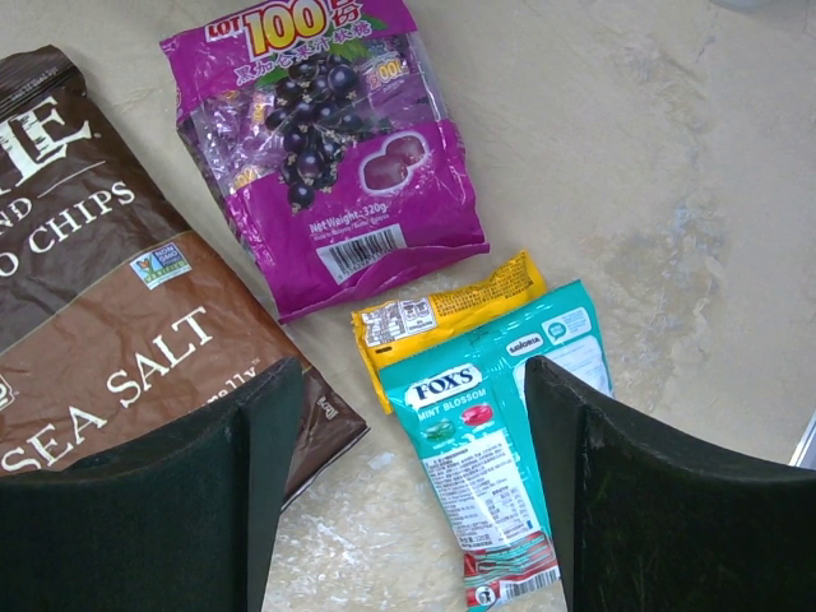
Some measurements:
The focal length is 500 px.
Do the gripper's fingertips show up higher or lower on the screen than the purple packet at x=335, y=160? The gripper's fingertips are lower in the photo.
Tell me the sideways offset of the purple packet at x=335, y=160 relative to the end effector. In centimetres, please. 4.0 centimetres to the left, approximately.
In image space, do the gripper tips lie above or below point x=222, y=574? In the image, the gripper tips are above point x=222, y=574.
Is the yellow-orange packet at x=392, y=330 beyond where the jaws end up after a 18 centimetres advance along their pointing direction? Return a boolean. False
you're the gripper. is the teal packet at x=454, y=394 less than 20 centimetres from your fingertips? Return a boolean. True
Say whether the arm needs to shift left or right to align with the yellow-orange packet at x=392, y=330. I'm going with left.
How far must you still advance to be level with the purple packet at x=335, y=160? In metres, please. It's 0.141 metres.
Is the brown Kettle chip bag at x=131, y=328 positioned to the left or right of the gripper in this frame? Left!
